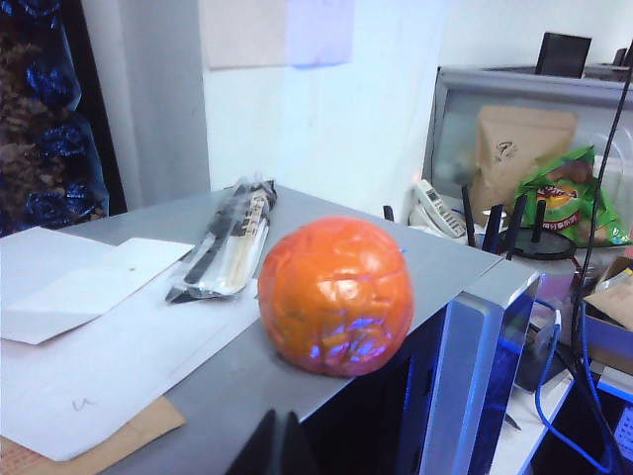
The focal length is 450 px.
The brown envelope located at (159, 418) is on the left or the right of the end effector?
left
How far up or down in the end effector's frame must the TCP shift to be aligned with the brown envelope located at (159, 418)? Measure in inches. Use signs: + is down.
3.1
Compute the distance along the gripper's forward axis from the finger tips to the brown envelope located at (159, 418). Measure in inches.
2.6
